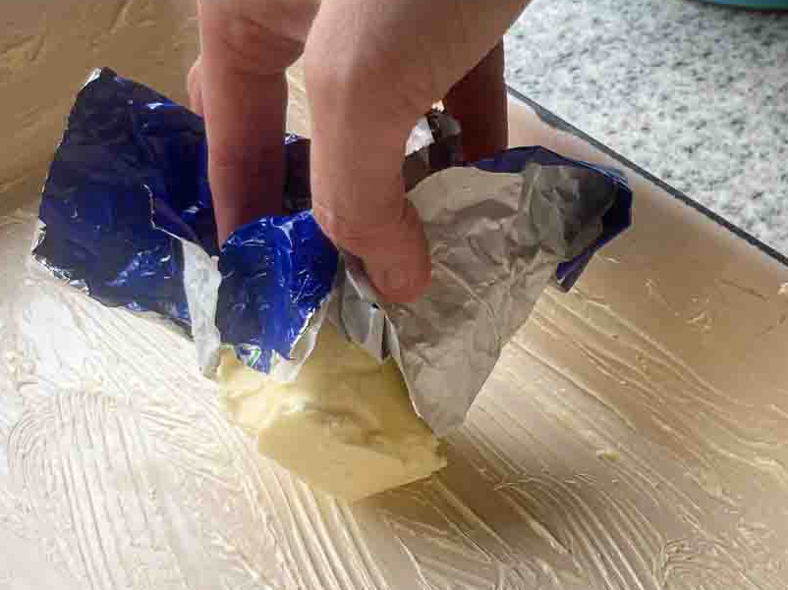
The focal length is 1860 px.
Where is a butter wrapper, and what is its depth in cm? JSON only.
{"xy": [294, 261], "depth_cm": 51.0}
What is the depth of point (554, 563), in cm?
54.5
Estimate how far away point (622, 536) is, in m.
0.548
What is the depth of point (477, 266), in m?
0.529
